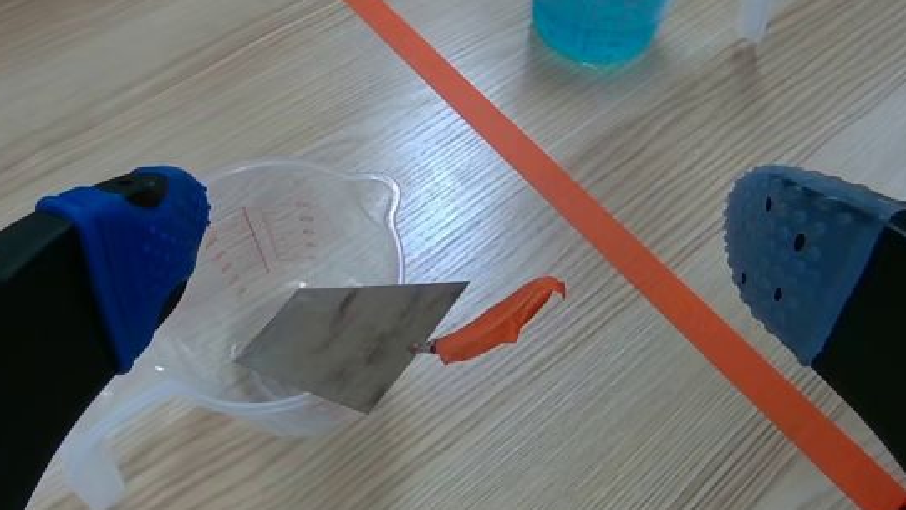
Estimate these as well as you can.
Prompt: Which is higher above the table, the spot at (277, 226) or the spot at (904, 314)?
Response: spot at (904, 314)

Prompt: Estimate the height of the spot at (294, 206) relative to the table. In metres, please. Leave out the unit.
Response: 0.068

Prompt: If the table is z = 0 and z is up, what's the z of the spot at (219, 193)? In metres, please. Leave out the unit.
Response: 0.080

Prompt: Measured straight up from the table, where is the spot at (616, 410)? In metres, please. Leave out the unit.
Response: 0.000

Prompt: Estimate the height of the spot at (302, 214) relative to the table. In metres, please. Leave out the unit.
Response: 0.063

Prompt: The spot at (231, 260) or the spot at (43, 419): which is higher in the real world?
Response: spot at (43, 419)

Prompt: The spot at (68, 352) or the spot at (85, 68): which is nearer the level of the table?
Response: spot at (85, 68)

